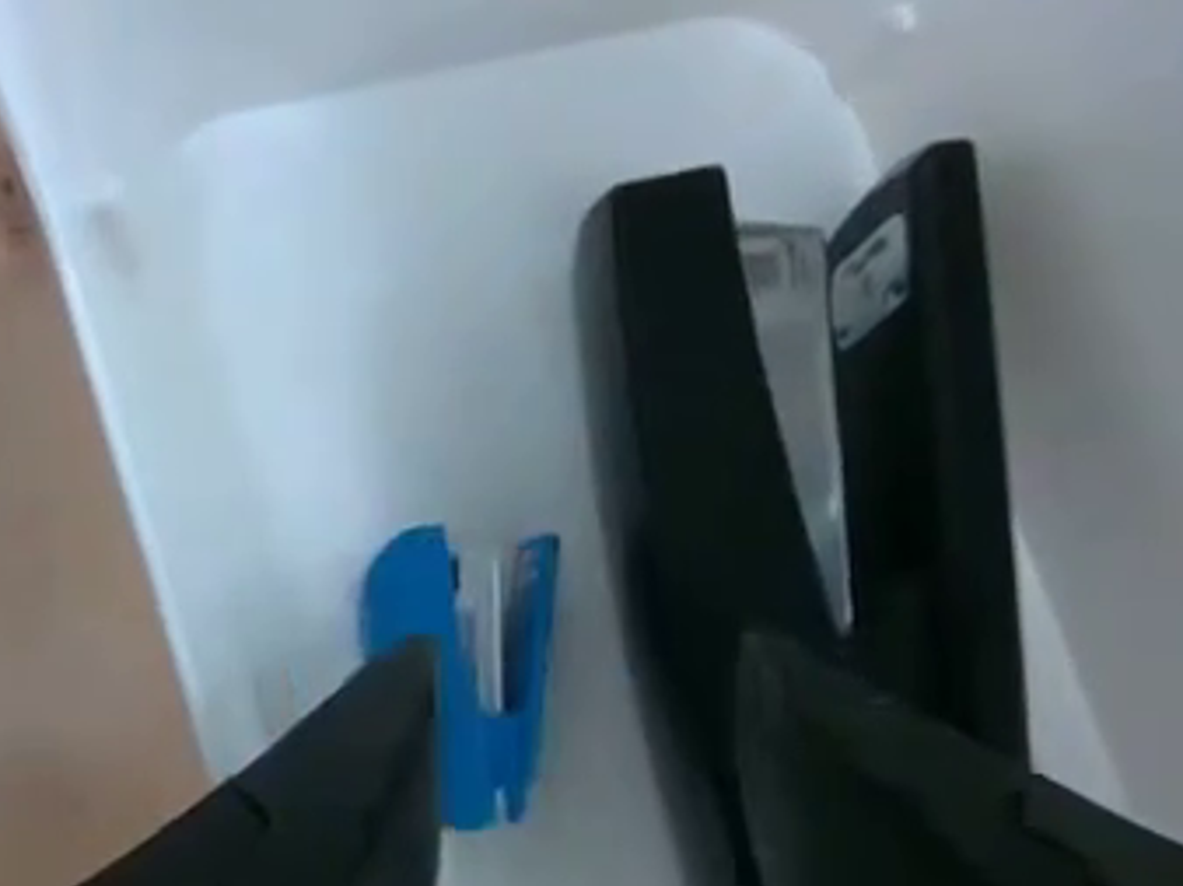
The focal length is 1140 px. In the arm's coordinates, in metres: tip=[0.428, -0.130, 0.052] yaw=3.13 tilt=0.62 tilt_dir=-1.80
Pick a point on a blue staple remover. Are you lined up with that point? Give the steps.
Blue staple remover: at (477, 600)
Spot straight below the gripper: (537, 726)
Offset right in the image ~ -0.008 m
Offset up in the image ~ 0.016 m
Image right, in the arm's axes = (cos(yaw), sin(yaw)) = (cos(3.13), sin(3.13)) = (-1.000, 0.012)
Image up, in the arm's axes = (-sin(yaw), cos(yaw)) = (-0.012, -1.000)
Move = offset right * image right + offset up * image up = -0.008 * (-1.000, 0.012) + 0.016 * (-0.012, -1.000) = (0.008, -0.016) m
Goal = tip + move = (0.428, -0.130) + (0.008, -0.016) = (0.436, -0.146) m
Distance to move = sqrt(0.008**2 + (-0.016)**2) = 0.018 m
Lined up (within 0.02 m)? 0.018 < 0.02, so yes
